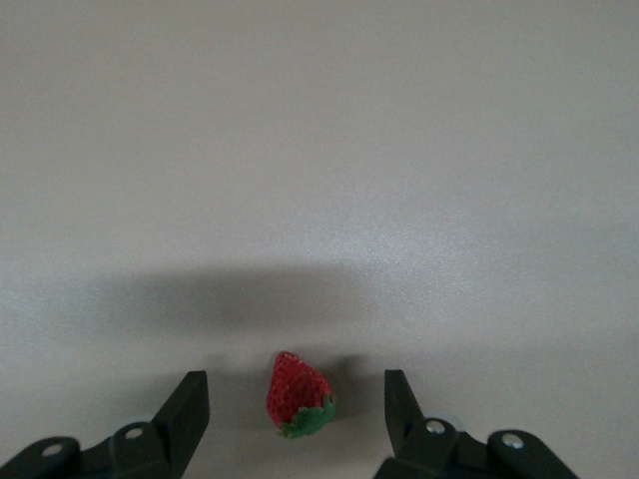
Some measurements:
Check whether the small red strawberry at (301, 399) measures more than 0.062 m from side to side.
no
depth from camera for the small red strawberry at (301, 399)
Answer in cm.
Roughly 17.1 cm.
